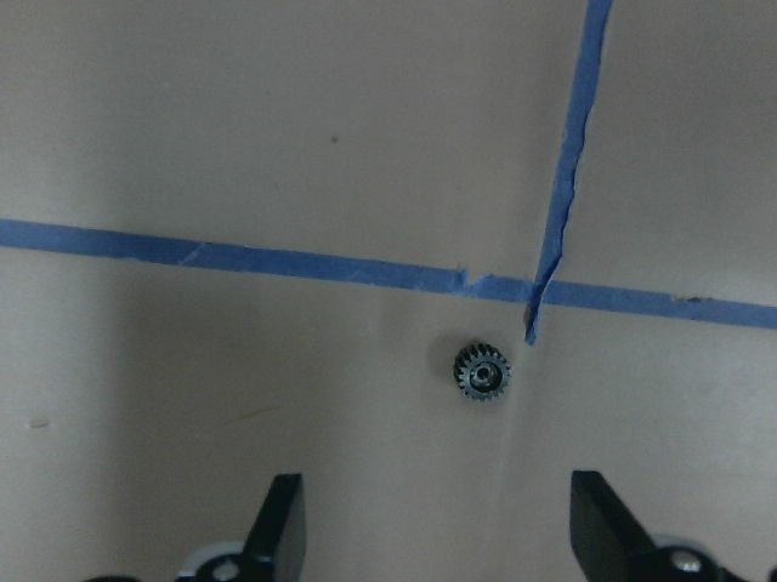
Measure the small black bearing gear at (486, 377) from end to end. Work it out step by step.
Real size: about 2.3 cm
Edges: (461, 351), (501, 392)
Size in pixels = sqrt((501 - 461)^2 + (392 - 351)^2) = 57 px
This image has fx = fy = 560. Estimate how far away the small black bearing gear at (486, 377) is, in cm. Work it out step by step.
Distance = focal length * real size / size in pixels = 560 * 2.3 / 57 = 22.6 cm
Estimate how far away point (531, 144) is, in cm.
21.9
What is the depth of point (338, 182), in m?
0.214
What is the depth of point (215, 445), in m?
0.227
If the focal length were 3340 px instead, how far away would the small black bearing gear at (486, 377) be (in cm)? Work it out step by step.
Distance = focal length * real size / size in pixels = 3340 * 2.3 / 57 = 134.8 cm
